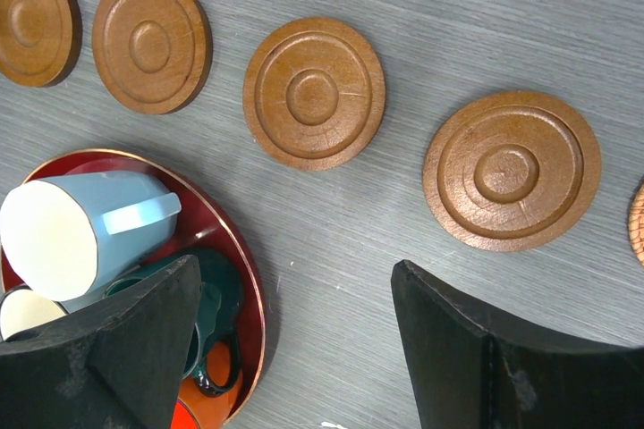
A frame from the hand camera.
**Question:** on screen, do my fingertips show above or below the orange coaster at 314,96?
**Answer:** below

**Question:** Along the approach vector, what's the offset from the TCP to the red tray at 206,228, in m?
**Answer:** approx. 0.132 m

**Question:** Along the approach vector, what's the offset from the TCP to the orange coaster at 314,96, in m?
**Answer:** approx. 0.175 m

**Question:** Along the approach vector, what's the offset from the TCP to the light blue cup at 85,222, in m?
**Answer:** approx. 0.071 m

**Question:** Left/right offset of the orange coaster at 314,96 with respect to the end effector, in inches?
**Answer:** right: 0.5 in

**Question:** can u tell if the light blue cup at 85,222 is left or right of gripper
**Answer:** left

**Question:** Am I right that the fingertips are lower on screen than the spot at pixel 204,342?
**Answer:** no

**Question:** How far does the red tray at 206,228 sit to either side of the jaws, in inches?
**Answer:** left: 3.2 in

